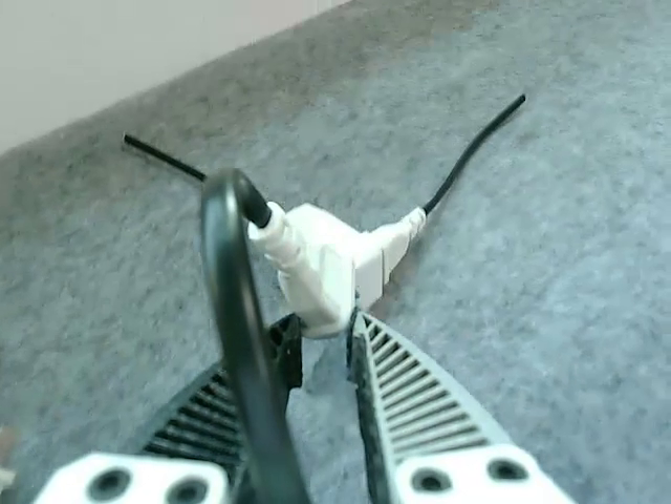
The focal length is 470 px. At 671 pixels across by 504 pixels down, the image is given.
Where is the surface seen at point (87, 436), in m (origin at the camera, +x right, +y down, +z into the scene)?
(-0.091, 0.068, 0.175)

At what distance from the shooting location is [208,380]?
0.329ft

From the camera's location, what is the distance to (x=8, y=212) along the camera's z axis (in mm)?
265

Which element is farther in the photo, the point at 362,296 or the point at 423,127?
the point at 423,127

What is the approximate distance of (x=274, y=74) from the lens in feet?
1.116

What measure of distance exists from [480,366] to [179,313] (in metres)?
0.127

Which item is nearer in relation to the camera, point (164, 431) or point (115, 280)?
point (164, 431)

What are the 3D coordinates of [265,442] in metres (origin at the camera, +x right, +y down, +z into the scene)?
(-0.011, 0.029, 0.073)

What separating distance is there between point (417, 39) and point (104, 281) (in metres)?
0.275

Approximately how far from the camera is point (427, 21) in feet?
1.218

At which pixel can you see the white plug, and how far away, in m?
(316, 281), 0.121 m

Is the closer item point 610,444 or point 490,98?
point 610,444

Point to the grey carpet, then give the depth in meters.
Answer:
(545,316), 0.190 meters

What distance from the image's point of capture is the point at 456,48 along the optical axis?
340 mm

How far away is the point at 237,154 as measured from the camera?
0.922 ft

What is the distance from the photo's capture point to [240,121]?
0.304 metres

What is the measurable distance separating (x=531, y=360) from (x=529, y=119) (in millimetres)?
159

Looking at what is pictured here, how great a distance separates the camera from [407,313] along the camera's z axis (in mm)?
196

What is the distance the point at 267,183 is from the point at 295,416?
134 millimetres
